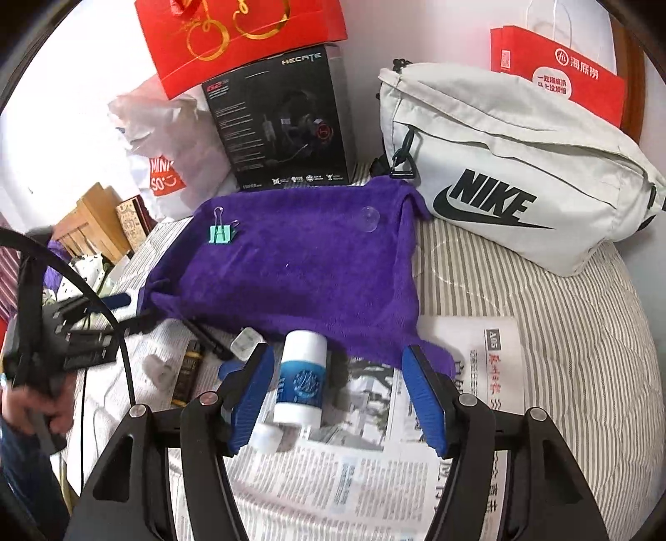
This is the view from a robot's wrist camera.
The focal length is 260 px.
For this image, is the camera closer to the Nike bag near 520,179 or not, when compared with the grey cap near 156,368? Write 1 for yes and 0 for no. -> 1
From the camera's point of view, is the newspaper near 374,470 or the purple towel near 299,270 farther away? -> The purple towel
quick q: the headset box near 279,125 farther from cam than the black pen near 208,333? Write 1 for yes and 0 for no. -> 1
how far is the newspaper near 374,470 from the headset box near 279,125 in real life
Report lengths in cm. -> 43.4 cm
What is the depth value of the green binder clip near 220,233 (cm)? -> 34.4 cm
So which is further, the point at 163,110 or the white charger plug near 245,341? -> The point at 163,110
